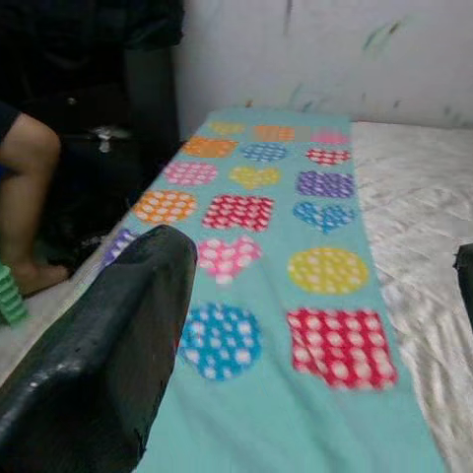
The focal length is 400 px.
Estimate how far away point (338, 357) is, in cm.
49.8
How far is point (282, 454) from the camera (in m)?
0.39
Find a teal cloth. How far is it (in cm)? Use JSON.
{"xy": [273, 418], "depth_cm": 42.0}
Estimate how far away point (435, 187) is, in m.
0.96
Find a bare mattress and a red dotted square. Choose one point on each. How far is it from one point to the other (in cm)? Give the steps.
Bare mattress: pixel (439, 189), depth ≈ 95.2 cm
Red dotted square: pixel (339, 345), depth ≈ 51.4 cm
Difference across the image ≈ 38.2 cm
Depth difference = 95.2 - 51.4 = 43.8 cm
Total distance = √(difference across the image² + depth difference²) = √(38.2² + 43.8²) = 58.1 cm
